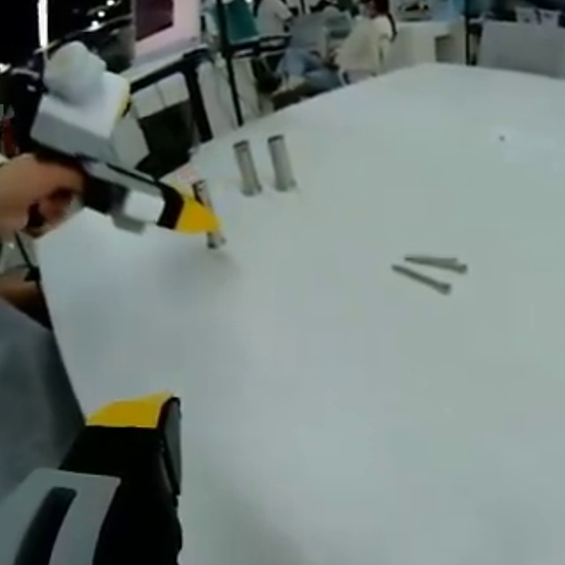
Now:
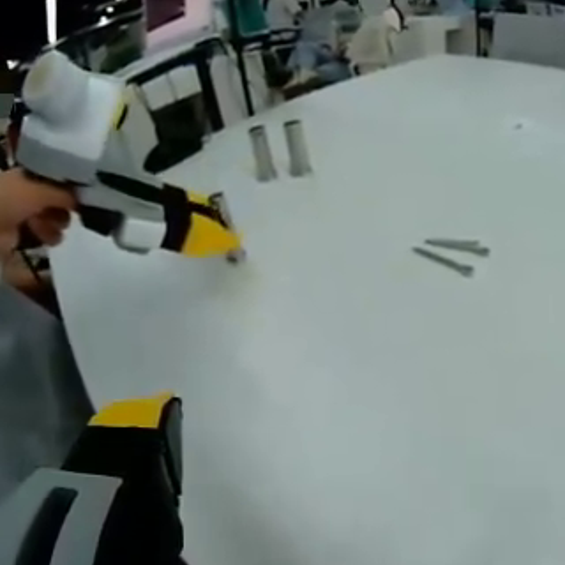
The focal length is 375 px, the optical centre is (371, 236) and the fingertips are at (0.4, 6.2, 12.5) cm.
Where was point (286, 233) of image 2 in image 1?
[271, 249]
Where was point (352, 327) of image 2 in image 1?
[334, 343]
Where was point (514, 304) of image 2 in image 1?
[493, 320]
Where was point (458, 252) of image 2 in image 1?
[437, 269]
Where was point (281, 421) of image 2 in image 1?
[268, 429]
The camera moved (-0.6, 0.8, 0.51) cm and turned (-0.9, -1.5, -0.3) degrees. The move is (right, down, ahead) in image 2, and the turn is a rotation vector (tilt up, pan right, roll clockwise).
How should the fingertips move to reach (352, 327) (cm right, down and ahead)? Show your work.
Match in image 1: (334, 343)
Lens distortion: small
Without the rotation = (334, 343) rotated by (0.9, 1.5, 0.3) degrees = (343, 336)
Shift in x = 343 − 352 = -9 px, too small to triangulate
Depth by eye ≈ 23.9 cm
Right of the camera = (x − centre x) × depth / focal length = (352 − 371) × 23.9 / 375 = -1.2 cm
Down from the camera = (y − centre y) × depth / focal length = (327 − 236) × 23.9 / 375 = 5.8 cm
Offset = (right, down, depth) − fingertips = (-1.2, 5.8, 23.9) − (0.4, 6.2, 12.5) = (-1.6, -0.4, 11.4) cm
Between the fingers? no
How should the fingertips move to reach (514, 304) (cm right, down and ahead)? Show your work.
Match in image 1: (493, 320)
Lens distortion: too large to triangulate
Depth by eye ≈ 23.8 cm
Right of the camera ≈ 9.6 cm
Down from the camera ≈ 4.6 cm
Offset = (right, down, depth) − fingertips = (9.6, 4.6, 23.8) − (0.4, 6.2, 12.5) = (9.2, -1.6, 11.3) cm
Between the fingers? no
